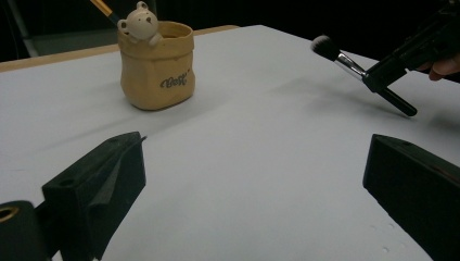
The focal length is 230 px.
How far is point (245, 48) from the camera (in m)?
0.464
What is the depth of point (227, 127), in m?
0.252
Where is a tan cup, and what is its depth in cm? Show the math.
Position in the image: (157, 70)
Endpoints: (123, 67), (191, 63)
Size in the image = sqrt((191 - 123)^2 + (67 - 63)^2) = 68 px
Real size: about 7.1 cm
Distance from the camera = focal length * real size / size in the image = 230 * 7.1 / 68 = 24.0 cm
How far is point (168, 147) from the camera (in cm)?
21.9
